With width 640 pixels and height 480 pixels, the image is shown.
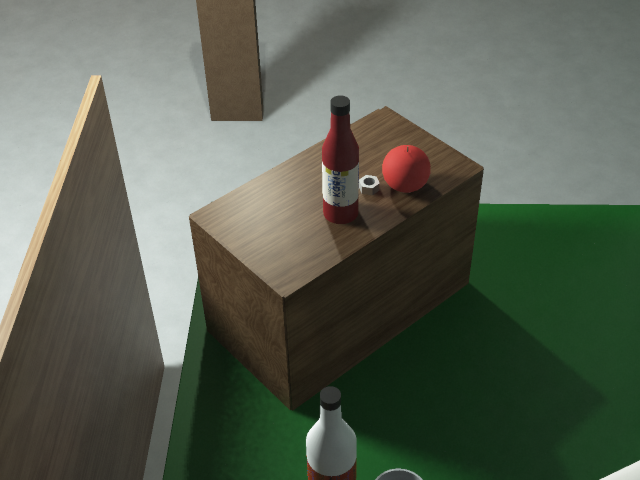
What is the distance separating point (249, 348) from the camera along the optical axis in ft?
5.492

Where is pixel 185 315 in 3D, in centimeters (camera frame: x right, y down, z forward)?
(-38.0, 21.3, 264.1)

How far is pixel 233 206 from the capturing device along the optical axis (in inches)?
63.44

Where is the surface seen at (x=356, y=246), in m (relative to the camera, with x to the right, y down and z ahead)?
(0.060, 0.011, 1.535)

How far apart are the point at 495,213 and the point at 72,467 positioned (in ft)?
3.309

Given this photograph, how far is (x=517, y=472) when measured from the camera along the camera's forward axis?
1568 mm

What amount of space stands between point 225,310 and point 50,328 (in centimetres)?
30.3

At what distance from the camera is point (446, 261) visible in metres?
1.763

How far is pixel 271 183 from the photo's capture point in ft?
5.422

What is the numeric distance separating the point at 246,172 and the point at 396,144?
1.414m

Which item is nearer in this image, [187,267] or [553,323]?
[553,323]

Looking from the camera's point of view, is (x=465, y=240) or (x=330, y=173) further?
(x=465, y=240)

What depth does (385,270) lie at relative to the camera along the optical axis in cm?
162.5

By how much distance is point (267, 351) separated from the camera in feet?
5.296

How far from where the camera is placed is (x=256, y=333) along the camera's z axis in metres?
1.613

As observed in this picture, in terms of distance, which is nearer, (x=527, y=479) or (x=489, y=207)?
(x=527, y=479)

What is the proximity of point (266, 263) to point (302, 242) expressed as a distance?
2.94 inches
